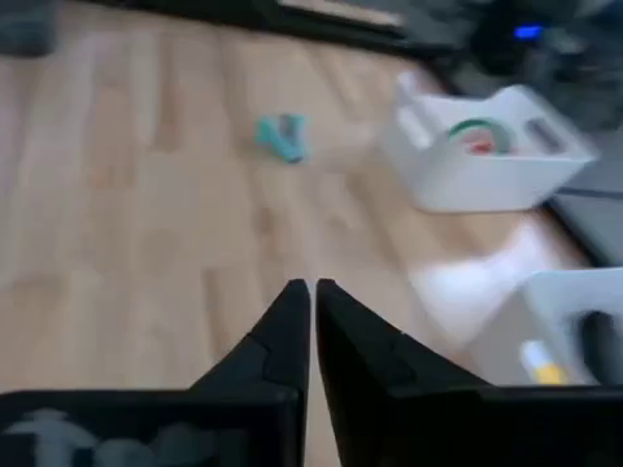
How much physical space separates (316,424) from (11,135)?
1.059 ft

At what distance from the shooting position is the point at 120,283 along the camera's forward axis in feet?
0.901

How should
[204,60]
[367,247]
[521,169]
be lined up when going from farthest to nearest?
[204,60] → [521,169] → [367,247]

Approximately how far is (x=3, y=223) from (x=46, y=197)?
3.5cm

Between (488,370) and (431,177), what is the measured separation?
18.5 cm

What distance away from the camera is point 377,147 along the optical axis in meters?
0.488

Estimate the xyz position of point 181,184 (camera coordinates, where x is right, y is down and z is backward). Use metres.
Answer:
(-0.111, -0.041, -0.353)

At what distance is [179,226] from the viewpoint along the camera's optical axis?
323 mm

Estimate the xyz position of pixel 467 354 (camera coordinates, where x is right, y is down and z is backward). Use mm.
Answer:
(120, 93, -334)

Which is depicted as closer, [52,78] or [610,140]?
[52,78]

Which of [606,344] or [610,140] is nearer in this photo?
[606,344]

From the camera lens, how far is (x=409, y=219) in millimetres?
423

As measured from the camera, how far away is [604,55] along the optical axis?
304.1 centimetres

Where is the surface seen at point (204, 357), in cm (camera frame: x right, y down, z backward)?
(-6.8, 7.8, -26.2)

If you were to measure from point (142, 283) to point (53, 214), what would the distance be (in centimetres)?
8.6

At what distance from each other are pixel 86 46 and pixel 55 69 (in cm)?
6.1

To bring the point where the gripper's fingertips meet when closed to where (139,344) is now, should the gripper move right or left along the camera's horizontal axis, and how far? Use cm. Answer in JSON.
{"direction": "left", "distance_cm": 10.8}

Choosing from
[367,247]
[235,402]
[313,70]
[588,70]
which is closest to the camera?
[235,402]

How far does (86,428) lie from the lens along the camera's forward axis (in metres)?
0.034

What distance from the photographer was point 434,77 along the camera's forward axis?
2.251ft

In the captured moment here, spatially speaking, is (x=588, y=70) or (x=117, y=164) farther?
(x=588, y=70)

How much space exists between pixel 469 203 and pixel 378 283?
15.6 cm

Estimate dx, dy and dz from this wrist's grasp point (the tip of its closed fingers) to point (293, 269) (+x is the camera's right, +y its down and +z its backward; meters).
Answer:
(-0.017, 0.010, -0.224)

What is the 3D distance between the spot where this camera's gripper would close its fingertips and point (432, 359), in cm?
4.5

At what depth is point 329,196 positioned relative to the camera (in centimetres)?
40.7

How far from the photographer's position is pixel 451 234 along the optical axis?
43.0 cm

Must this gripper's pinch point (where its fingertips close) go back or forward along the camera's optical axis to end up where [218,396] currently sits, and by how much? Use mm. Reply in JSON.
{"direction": "back", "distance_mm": 75}
